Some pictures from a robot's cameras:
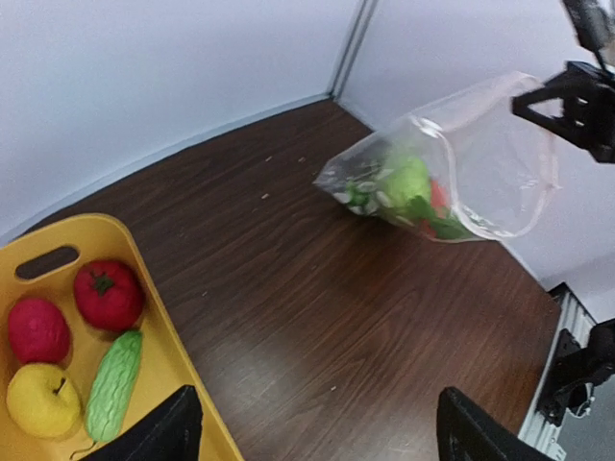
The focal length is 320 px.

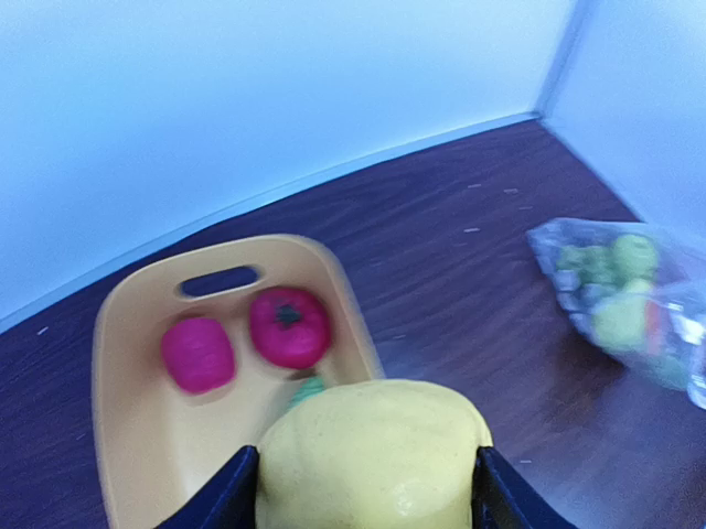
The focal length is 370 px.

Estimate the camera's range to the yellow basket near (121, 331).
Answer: Around 27.4 cm
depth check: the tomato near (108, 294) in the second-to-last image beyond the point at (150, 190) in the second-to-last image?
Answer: Nope
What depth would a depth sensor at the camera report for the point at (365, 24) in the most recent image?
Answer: Around 36.3 cm
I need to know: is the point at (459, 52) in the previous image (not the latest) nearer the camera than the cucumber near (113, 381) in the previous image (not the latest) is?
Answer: Nope
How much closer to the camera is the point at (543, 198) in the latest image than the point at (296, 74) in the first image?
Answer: 9.4 cm
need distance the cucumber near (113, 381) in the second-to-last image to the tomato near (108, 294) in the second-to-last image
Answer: Around 8.8 cm
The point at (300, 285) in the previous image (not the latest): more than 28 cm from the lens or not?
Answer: Yep
